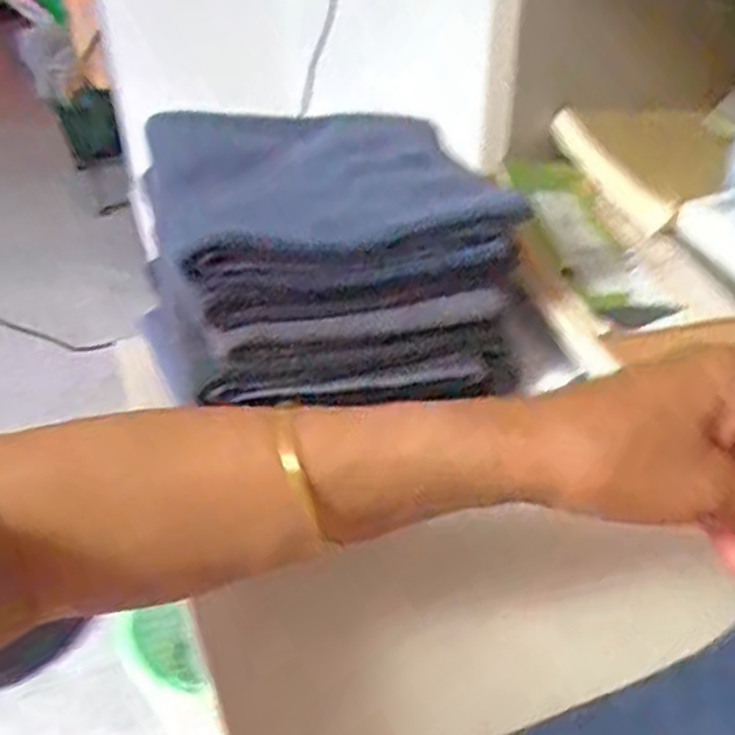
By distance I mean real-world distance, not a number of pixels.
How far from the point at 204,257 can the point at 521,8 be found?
305 millimetres

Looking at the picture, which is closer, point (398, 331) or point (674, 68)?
point (398, 331)

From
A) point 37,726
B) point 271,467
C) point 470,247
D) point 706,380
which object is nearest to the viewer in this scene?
point 706,380

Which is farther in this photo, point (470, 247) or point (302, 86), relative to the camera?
point (302, 86)

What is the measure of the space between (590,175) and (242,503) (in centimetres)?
38.3

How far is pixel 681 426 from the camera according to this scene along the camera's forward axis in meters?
0.255

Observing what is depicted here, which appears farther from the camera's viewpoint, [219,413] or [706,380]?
[219,413]

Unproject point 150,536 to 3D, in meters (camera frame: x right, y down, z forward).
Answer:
(-0.077, 0.060, 0.275)

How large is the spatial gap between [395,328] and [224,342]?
0.296 ft

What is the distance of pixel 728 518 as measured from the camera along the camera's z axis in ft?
0.868

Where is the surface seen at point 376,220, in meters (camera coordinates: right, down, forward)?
(0.005, -0.077, 0.408)

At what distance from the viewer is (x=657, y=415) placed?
0.835 feet

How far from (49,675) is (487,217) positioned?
3.523 ft

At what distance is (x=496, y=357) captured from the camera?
431 mm

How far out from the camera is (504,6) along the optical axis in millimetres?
538

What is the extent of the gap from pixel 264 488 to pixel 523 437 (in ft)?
0.311

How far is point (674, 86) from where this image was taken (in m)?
0.571

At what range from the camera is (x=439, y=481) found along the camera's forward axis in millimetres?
274

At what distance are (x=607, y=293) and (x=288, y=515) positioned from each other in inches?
9.78

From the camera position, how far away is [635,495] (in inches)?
10.18

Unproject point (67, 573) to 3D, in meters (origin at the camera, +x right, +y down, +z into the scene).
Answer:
(-0.106, 0.072, 0.273)

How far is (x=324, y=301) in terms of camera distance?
1.273 feet

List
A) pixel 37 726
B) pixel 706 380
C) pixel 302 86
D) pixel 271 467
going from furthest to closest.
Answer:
pixel 302 86, pixel 37 726, pixel 271 467, pixel 706 380
